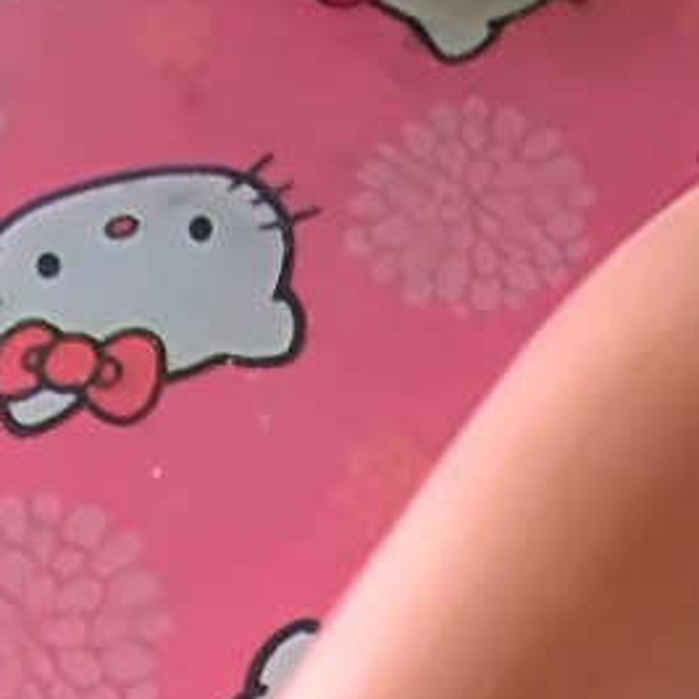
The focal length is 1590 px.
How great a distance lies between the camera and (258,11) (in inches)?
17.75

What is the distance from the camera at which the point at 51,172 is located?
1.384 feet

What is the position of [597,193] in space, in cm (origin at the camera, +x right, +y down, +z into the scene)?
(6.5, -4.1, 42.5)

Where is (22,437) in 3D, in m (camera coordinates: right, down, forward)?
(-0.079, 0.021, 0.381)

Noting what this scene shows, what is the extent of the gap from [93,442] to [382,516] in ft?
0.235

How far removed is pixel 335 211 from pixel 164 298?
0.172 ft

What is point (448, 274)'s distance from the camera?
413 millimetres

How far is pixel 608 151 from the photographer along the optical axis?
432 mm

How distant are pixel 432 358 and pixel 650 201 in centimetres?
7.7

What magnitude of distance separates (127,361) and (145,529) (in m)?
0.046

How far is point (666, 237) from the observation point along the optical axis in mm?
312

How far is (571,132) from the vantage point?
435mm

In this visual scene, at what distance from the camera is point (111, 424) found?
38.4cm

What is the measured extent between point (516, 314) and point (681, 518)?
0.128 metres

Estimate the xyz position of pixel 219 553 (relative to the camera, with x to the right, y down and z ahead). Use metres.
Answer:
(-0.030, 0.047, 0.368)

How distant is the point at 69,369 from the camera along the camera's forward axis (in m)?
0.391

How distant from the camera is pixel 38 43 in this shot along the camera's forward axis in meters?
0.446
